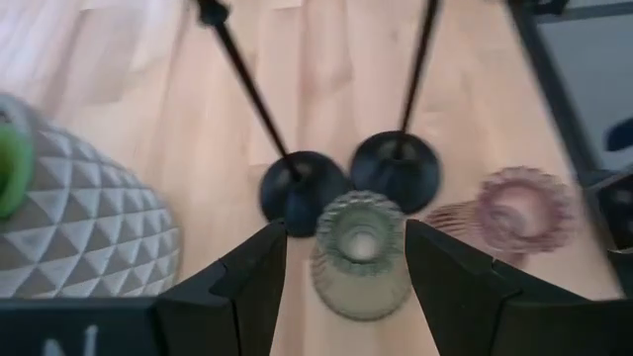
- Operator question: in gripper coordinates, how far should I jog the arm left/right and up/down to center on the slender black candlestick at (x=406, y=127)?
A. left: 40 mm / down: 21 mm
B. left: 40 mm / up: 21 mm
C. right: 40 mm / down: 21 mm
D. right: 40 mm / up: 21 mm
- D
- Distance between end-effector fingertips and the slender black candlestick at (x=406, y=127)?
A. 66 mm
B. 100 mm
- B
